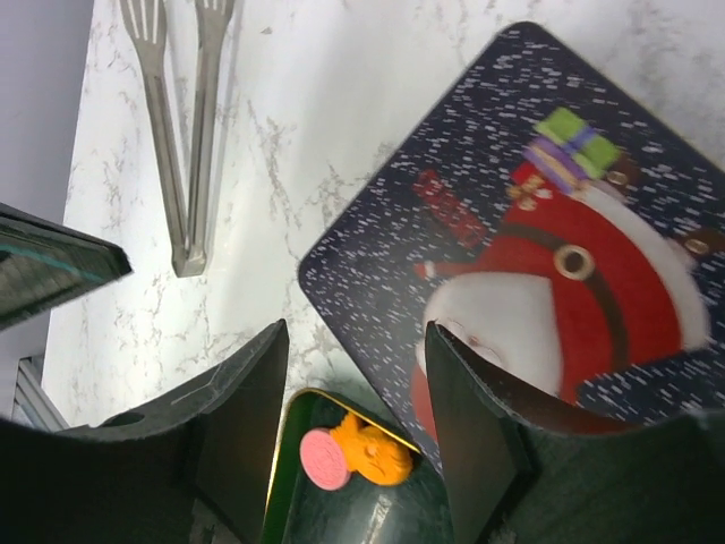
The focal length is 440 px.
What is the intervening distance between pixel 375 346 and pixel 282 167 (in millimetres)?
183

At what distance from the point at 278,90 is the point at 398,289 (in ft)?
0.70

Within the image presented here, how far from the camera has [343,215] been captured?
228 mm

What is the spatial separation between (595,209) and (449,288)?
67 mm

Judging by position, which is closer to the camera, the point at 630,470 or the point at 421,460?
the point at 630,470

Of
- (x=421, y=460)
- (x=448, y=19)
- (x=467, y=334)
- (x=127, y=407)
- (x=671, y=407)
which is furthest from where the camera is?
(x=127, y=407)

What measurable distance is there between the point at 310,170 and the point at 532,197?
0.618 ft

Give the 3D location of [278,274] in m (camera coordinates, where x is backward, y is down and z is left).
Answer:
(-0.353, 0.001, 0.065)

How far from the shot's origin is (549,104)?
174 mm

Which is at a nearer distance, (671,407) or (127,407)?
(671,407)

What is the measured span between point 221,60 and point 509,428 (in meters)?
0.40

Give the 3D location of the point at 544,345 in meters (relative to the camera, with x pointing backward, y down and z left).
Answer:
(-0.179, 0.029, -0.074)

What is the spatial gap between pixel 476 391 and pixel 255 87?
13.26 inches

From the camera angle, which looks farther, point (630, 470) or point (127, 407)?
point (127, 407)

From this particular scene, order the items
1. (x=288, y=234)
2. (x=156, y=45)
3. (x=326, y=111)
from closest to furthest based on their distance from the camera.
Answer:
(x=326, y=111)
(x=288, y=234)
(x=156, y=45)

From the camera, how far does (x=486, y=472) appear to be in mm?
77

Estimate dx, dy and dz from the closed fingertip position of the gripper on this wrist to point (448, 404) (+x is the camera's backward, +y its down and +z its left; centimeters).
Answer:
(3.9, 1.2, -2.4)

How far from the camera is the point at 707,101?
0.645 feet

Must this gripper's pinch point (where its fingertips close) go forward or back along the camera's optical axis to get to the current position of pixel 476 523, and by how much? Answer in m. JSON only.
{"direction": "back", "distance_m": 0.064}

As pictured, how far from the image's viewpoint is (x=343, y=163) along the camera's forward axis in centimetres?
31.1

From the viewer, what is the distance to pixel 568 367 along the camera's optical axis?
0.576 feet

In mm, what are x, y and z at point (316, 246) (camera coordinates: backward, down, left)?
(-239, -14, 24)

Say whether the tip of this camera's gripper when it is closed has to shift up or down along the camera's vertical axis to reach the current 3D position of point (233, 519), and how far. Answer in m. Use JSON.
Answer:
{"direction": "down", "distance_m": 0.027}

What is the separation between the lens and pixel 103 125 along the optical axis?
0.49 m

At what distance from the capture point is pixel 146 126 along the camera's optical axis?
445 millimetres

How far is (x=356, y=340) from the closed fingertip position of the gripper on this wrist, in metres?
0.08

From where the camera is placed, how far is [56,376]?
0.60m
